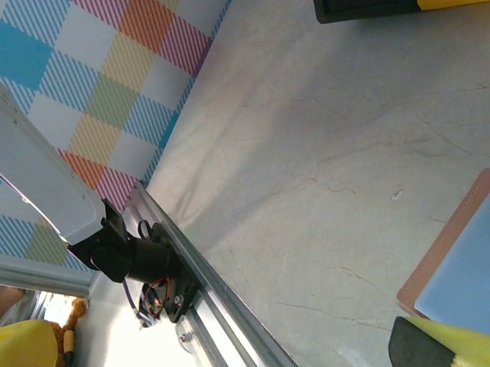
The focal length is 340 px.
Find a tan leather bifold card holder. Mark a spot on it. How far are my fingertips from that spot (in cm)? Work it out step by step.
Where the fingertips would meet: at (222, 336), depth ≈ 9.3 cm
Tan leather bifold card holder: at (486, 180), depth ≈ 21.4 cm
Ahead = object depth - fingertip depth = 21.4 - 9.3 = 12.1 cm
Right of the fingertips ≈ 17.0 cm
Down from the fingertips ≈ -5.3 cm
Straight-line distance = √(ahead² + right² + down²) = √(12.1² + 17.0² + (-5.3)²) = 21.5 cm
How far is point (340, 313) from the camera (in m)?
0.272
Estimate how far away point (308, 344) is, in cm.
28.7
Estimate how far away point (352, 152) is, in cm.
31.1
